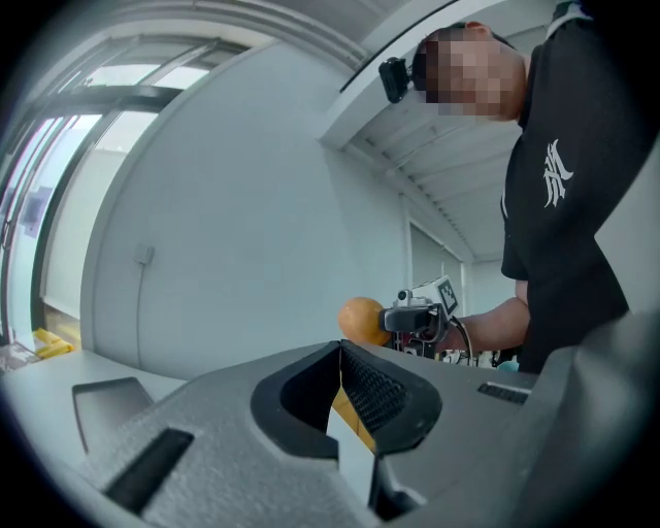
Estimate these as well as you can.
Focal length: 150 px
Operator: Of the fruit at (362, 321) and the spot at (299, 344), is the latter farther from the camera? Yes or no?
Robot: Yes.
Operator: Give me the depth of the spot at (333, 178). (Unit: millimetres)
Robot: About 1202 millimetres.
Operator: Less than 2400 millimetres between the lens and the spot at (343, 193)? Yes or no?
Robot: Yes.
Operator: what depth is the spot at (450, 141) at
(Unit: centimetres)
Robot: 129.1 centimetres from the camera.
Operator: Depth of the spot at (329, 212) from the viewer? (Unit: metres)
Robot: Roughly 1.134 metres from the viewpoint.
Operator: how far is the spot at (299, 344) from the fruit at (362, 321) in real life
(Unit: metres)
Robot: About 0.840 metres.
